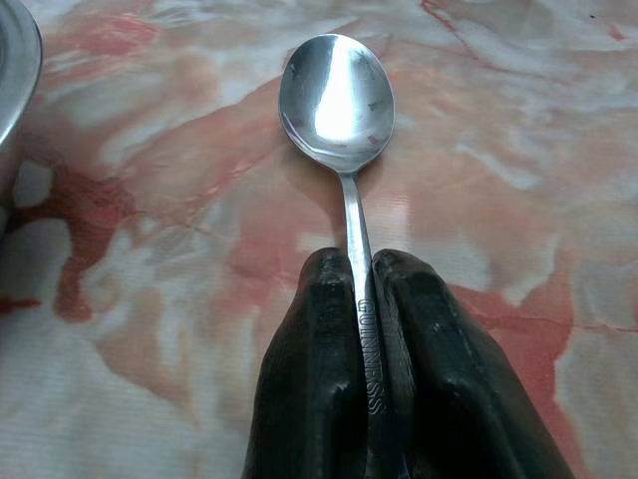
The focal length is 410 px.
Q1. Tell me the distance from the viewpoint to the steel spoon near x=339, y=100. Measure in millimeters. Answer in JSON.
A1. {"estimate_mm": 145}

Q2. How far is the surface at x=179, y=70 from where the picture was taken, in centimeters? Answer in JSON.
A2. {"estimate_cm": 17.5}

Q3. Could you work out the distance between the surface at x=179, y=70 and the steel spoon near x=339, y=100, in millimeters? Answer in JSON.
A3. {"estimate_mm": 78}

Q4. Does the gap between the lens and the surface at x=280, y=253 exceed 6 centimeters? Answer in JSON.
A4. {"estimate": true}

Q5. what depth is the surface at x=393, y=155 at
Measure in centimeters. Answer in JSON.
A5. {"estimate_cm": 14.2}

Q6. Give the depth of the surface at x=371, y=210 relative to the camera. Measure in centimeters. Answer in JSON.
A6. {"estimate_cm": 12.7}

